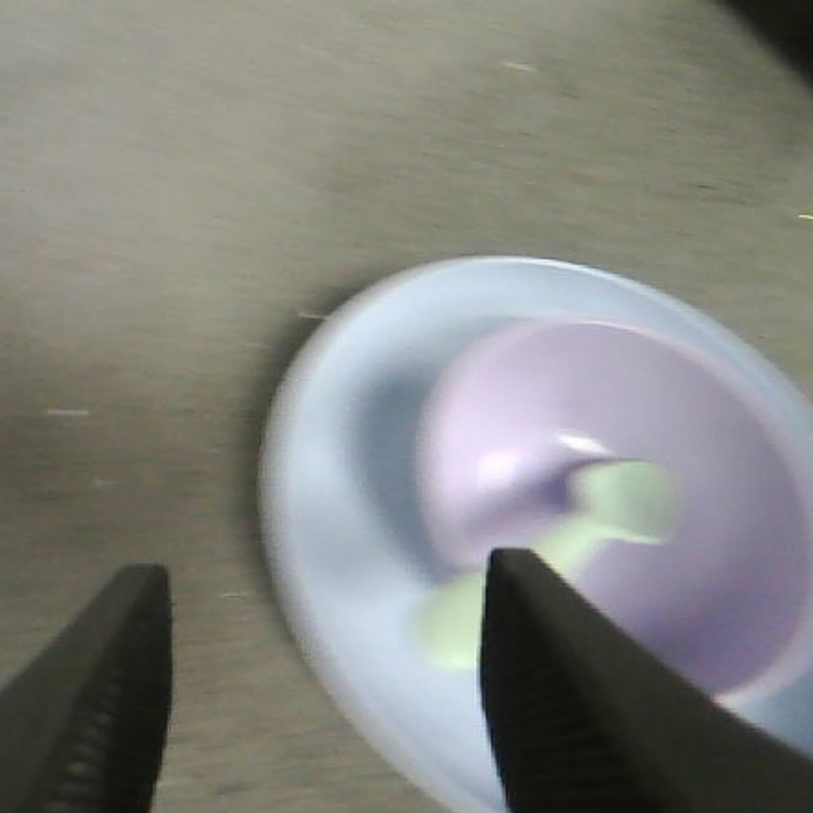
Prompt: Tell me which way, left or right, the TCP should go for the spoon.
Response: right

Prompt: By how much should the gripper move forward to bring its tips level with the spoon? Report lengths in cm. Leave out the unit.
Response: 20.2

